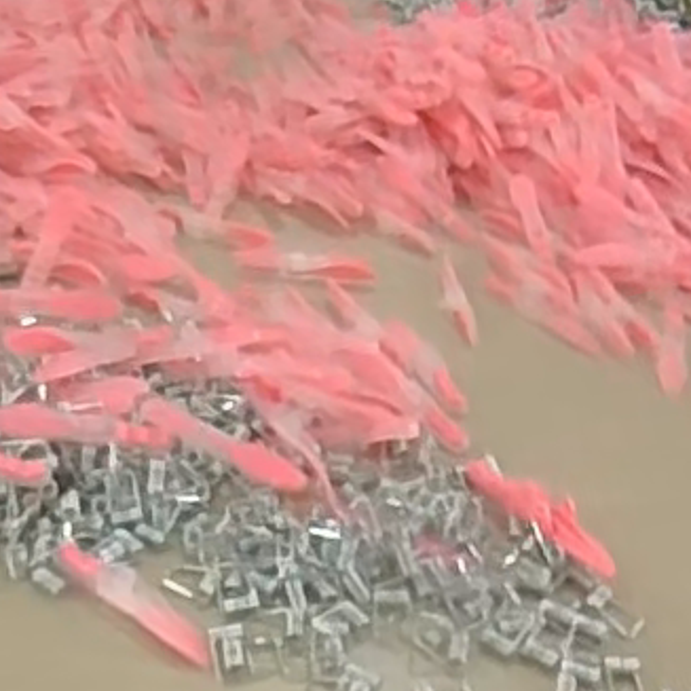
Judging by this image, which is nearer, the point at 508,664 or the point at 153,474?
the point at 508,664

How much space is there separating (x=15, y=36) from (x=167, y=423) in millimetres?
390

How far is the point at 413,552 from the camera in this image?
20.12 inches

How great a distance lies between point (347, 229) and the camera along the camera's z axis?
2.399ft

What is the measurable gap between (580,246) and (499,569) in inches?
10.32

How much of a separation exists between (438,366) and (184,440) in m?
0.145

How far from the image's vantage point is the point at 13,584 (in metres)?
0.487

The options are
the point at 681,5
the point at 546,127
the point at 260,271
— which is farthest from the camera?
the point at 681,5

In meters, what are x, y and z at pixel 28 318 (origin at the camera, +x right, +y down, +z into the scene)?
(-0.159, -0.014, 0.607)

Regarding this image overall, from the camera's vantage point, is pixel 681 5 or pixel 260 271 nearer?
pixel 260 271

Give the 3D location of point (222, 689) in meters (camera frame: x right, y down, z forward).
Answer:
(-0.045, 0.127, 0.459)

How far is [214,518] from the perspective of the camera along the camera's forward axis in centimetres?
51.7

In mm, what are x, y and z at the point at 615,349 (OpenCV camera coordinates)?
(142, 2, 645)

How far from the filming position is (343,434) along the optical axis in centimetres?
57.1

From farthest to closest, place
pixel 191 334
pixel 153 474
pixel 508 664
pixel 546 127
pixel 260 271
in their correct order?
pixel 546 127 > pixel 260 271 > pixel 191 334 > pixel 153 474 > pixel 508 664

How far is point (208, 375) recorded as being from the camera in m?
0.595

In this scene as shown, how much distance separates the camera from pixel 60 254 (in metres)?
0.645

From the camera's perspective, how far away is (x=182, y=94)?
82.5cm

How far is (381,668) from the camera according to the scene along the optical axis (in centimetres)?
47.1

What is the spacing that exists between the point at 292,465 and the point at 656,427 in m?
0.187

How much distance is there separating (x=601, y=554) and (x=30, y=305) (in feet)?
0.995

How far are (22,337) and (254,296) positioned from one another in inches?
4.95

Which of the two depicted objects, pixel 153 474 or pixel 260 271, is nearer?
pixel 153 474
